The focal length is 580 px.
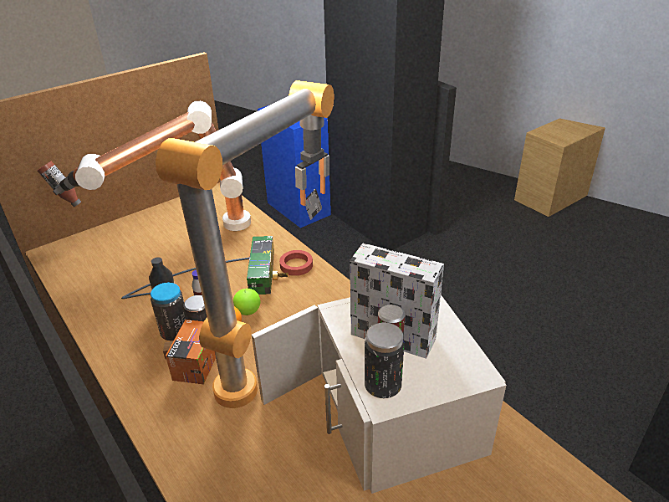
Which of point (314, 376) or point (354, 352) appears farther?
point (314, 376)

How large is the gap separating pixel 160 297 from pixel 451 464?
0.837 metres

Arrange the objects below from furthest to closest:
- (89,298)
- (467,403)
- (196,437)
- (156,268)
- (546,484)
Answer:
(89,298)
(156,268)
(196,437)
(546,484)
(467,403)

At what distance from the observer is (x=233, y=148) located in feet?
3.768

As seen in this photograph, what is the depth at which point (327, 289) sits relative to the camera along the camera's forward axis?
1783 mm

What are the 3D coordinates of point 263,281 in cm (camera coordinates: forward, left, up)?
(174.3, 21.3, -9.1)

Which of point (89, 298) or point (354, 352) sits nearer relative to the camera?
point (354, 352)

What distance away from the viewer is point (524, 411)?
252.1cm

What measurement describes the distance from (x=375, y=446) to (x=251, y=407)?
1.318ft

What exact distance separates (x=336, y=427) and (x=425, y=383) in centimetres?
25.9

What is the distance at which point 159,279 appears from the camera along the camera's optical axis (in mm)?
1627

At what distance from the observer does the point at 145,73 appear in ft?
6.415

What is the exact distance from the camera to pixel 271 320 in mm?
1680

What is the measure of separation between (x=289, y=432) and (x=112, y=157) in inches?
37.17

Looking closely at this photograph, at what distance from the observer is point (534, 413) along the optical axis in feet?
8.231

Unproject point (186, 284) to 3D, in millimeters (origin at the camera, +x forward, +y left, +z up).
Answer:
(1823, 461, -103)

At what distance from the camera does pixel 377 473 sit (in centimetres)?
120.1
